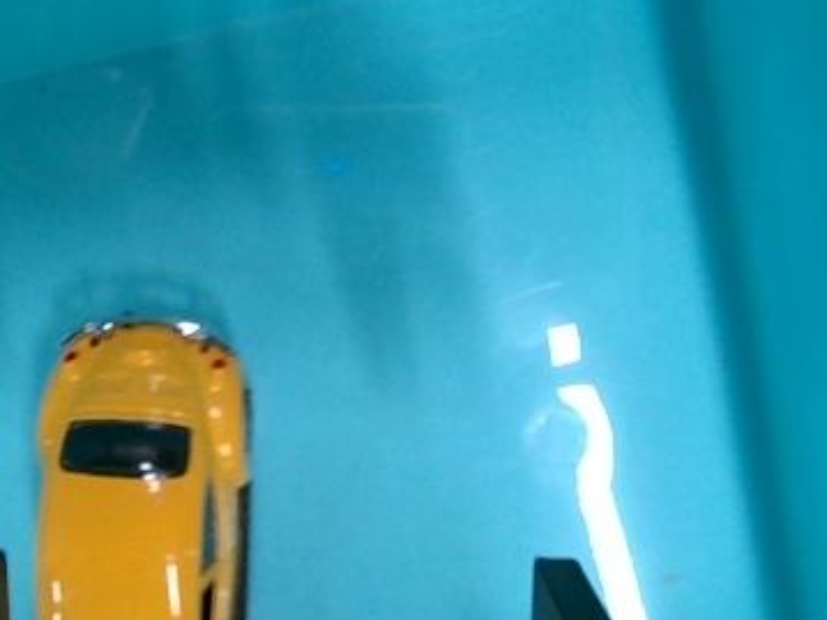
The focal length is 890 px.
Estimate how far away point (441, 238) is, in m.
0.21
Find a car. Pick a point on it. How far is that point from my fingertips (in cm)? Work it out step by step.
Where the fingertips would meet: pixel (278, 577), depth ≈ 16.4 cm
Car: pixel (146, 545), depth ≈ 18.3 cm
Forward = object depth - fingertip depth = 18.3 - 16.4 = 1.9 cm
Right of the fingertips ≈ -2.9 cm
Down from the fingertips ≈ 0.1 cm
Straight-line distance = sqrt(forward^2 + right^2 + down^2) = sqrt(1.9^2 + (-2.9)^2 + 0.1^2) = 3.5 cm
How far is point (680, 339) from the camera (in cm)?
20.9
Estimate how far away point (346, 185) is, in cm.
20.6
